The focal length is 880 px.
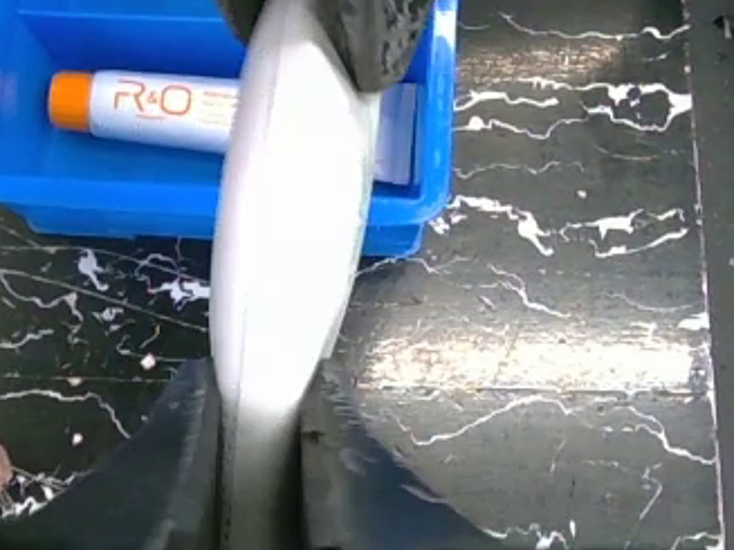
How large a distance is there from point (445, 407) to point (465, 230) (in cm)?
8.4

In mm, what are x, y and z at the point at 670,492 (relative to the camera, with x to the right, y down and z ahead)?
(132, 96, 400)

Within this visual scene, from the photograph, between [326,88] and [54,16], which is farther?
[54,16]

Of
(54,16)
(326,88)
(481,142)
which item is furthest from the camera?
(481,142)

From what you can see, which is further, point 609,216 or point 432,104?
point 609,216

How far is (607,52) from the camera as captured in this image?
440 millimetres

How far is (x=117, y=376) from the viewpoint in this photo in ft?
1.33

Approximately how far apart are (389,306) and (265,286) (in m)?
0.29

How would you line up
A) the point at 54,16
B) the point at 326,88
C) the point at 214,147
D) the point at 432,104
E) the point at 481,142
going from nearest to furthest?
the point at 326,88
the point at 432,104
the point at 54,16
the point at 214,147
the point at 481,142

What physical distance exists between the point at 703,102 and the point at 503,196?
0.11m

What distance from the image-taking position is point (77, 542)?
71mm

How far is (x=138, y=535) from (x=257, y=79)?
3.01 inches

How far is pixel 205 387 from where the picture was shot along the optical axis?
0.12 metres

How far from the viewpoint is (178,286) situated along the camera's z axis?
1.355ft

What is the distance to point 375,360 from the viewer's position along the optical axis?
1.340 feet

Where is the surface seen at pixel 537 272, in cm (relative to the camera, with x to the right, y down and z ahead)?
(7.8, -0.1, 41.8)

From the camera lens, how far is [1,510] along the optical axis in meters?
0.39

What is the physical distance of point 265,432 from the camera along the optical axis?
0.12m

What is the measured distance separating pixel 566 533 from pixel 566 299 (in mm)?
104

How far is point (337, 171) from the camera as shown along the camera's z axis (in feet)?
0.43

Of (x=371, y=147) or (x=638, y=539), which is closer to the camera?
(x=371, y=147)

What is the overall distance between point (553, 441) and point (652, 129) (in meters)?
0.16

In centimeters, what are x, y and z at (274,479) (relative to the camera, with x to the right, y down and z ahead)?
(-1.3, 2.8, 12.0)
